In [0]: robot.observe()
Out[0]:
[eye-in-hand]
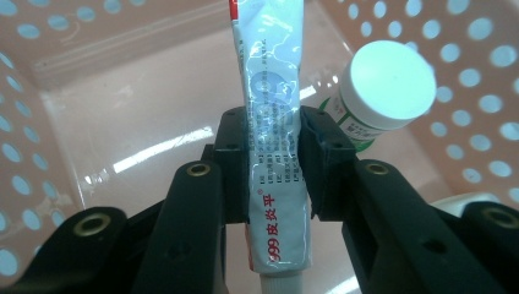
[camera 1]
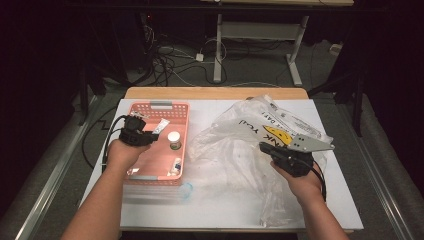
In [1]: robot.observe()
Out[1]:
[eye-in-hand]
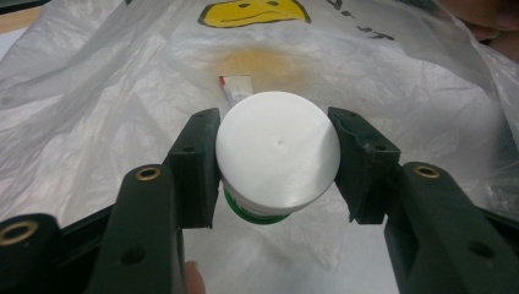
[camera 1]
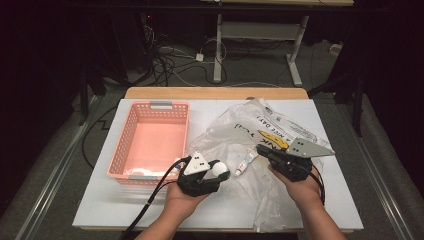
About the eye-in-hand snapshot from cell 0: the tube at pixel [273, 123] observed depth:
9.7 cm
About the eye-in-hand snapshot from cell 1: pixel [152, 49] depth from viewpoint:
12.3 cm
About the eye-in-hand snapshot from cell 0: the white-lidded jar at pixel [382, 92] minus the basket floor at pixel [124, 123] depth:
-4.1 cm
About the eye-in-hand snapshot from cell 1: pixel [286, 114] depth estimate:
8.1 cm
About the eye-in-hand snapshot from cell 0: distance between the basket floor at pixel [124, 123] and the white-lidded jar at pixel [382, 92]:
13.9 cm
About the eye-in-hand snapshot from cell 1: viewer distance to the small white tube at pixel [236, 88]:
25.9 cm
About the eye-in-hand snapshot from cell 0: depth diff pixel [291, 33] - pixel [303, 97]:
-7.3 cm
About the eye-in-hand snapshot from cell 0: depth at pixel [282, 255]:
8.6 cm
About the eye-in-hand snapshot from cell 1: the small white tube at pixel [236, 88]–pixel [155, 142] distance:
9.4 cm
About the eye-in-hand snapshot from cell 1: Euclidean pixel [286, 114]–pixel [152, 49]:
8.0 cm
